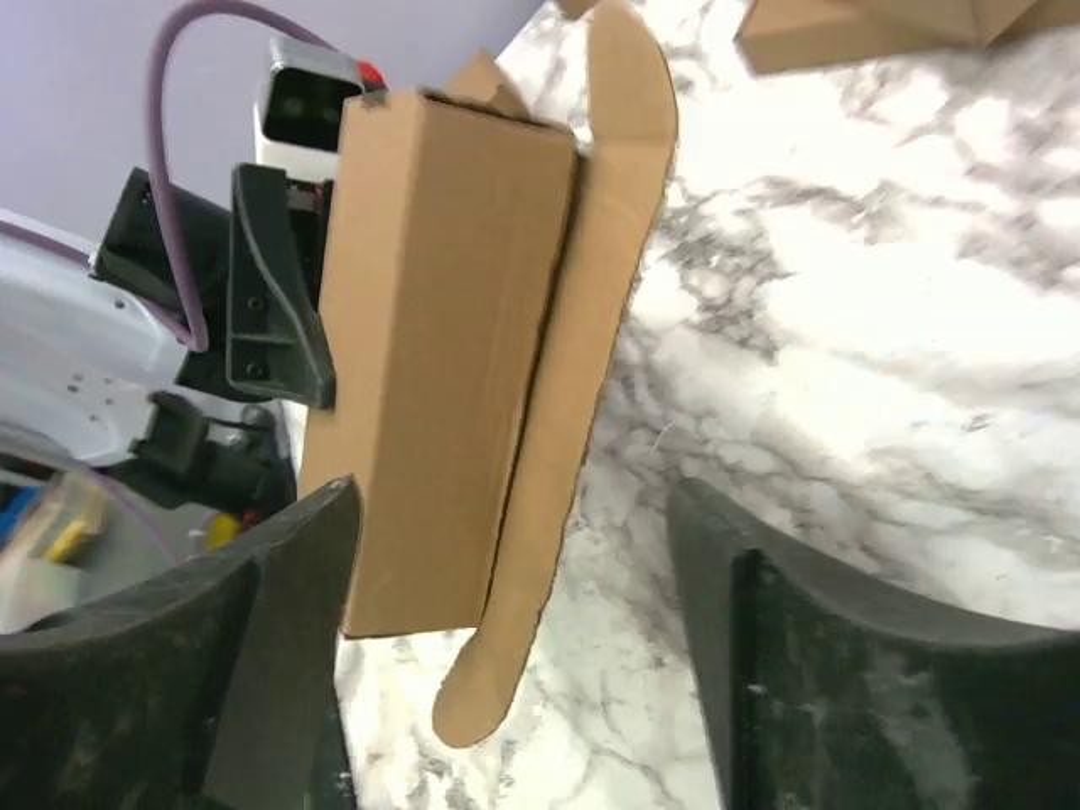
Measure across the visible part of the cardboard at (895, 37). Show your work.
True size ~ 15.8 cm
Endpoints: (736, 37), (1009, 37)
Size in pixels = 1009 - 736 = 273 px
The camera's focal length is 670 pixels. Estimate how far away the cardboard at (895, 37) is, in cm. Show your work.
Distance = focal length * true size / size in pixels = 670 * 15.8 / 273 = 38.8 cm
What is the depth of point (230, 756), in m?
0.086
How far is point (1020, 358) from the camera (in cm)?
28.9
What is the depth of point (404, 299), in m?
0.196
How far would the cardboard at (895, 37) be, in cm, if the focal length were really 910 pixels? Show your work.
Distance = focal length * true size / size in pixels = 910 * 15.8 / 273 = 52.7 cm
